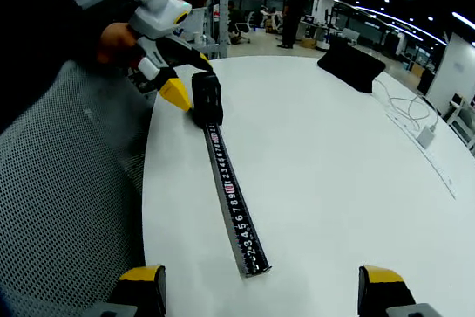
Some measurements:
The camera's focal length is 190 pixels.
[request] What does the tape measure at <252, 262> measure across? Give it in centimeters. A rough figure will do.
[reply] 3 centimeters
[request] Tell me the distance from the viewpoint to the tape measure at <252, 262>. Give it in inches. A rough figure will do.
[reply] 6 inches
